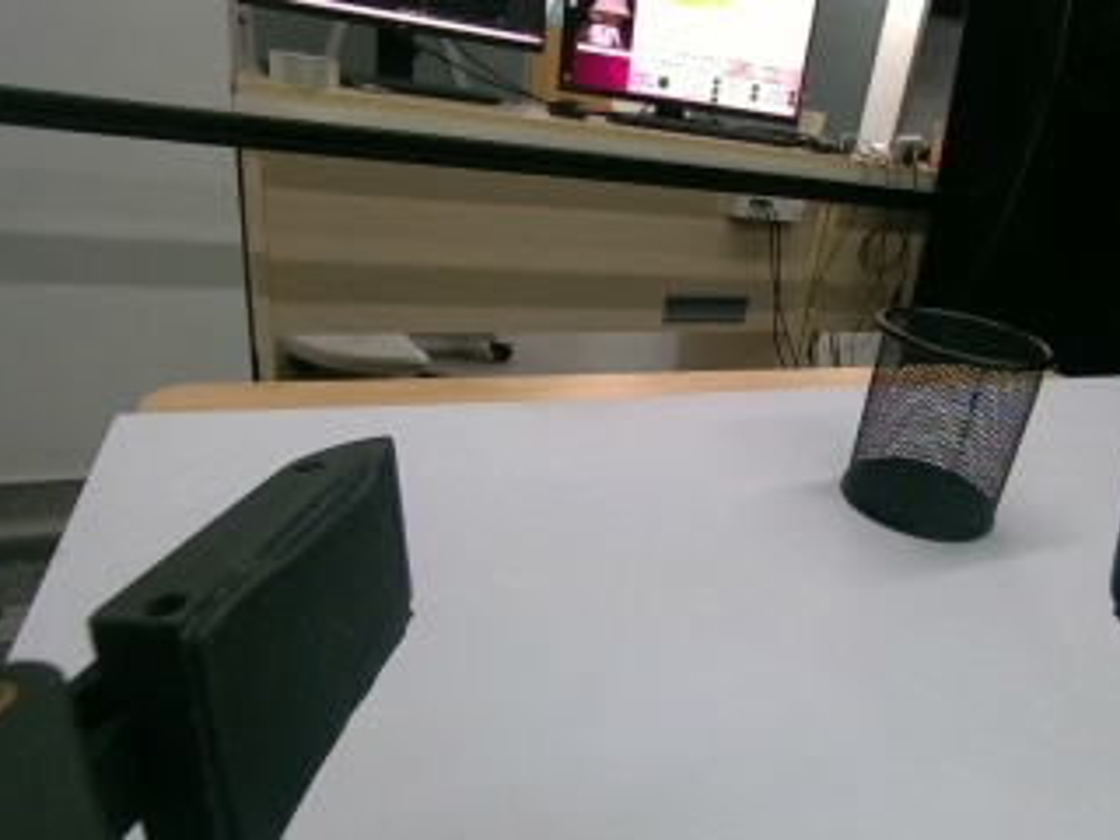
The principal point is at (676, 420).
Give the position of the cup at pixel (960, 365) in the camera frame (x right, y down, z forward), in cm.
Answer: [13.0, -2.5, 34.7]
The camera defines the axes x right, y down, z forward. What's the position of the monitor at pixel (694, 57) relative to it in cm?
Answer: [4.1, -85.3, 178.4]
